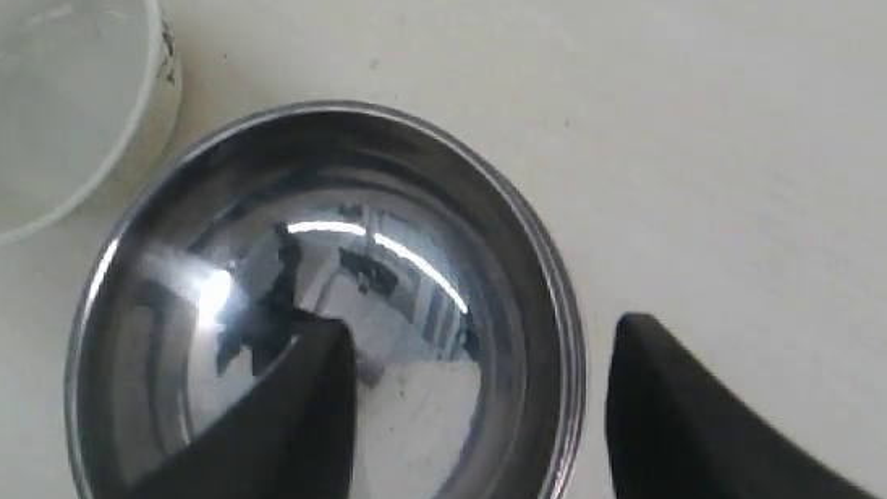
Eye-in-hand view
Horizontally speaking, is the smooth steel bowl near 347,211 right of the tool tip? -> no
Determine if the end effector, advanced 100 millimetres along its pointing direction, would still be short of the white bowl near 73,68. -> yes
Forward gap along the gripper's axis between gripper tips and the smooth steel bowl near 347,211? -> 4.3 inches
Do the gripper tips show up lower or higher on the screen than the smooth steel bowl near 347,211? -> lower
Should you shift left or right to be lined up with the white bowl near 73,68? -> left
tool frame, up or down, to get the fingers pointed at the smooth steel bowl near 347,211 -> down
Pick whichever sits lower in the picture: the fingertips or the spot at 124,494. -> the spot at 124,494
